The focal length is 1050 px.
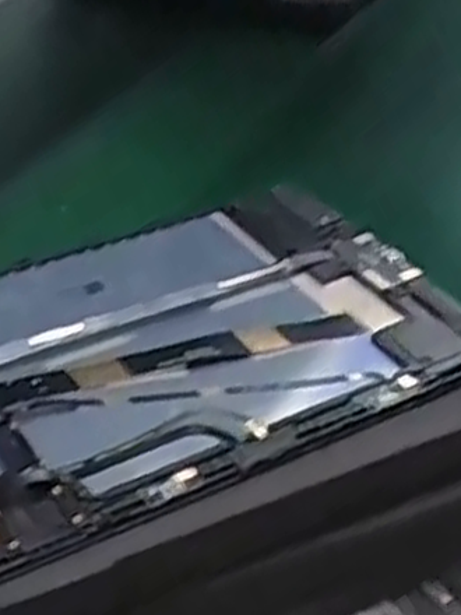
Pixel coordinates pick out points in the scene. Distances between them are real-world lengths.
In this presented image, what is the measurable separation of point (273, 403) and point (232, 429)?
20 millimetres

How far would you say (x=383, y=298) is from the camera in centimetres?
42.3

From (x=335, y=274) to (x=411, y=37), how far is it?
0.462 metres

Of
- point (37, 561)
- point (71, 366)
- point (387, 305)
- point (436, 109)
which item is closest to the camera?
point (37, 561)

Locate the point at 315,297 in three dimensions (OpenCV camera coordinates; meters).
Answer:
(0.034, -0.004, 0.425)

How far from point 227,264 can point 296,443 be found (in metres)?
0.111

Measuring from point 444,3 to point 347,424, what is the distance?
555 mm

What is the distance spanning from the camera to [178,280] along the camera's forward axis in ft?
1.397

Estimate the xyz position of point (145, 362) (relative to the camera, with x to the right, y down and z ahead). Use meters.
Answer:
(-0.031, 0.020, 0.384)

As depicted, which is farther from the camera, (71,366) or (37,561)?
(71,366)

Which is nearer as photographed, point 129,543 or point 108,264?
point 129,543

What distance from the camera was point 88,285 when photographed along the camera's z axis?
427 mm

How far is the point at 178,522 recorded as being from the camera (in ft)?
1.059

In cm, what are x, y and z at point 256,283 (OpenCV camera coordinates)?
(1.0, -0.9, 42.7)

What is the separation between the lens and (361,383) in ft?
1.248

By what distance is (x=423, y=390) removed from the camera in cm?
38.3

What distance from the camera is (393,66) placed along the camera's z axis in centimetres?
85.3

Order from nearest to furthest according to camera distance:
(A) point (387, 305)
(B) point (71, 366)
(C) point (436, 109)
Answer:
(B) point (71, 366)
(A) point (387, 305)
(C) point (436, 109)

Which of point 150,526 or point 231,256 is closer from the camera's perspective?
point 150,526

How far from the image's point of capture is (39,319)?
1.318 ft

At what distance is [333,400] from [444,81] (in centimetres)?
54.7

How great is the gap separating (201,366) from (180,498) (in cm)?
6.8

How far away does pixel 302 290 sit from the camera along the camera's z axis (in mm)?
427
